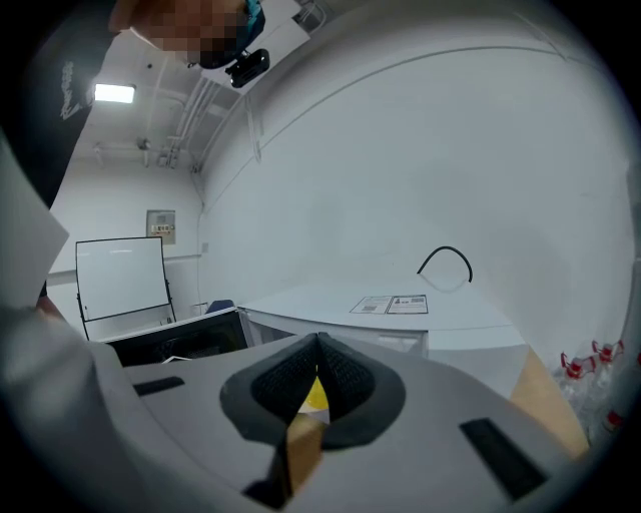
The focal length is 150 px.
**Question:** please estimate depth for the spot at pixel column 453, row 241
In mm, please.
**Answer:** 474 mm

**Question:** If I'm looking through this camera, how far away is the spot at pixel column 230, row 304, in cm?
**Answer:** 127.9 cm

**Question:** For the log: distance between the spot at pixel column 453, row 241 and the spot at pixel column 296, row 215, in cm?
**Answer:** 80.0 cm

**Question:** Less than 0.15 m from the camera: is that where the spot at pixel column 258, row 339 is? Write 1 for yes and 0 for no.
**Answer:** 0

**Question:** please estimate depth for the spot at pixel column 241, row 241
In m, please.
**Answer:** 1.283 m

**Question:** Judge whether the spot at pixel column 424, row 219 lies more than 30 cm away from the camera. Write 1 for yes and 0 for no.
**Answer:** 1

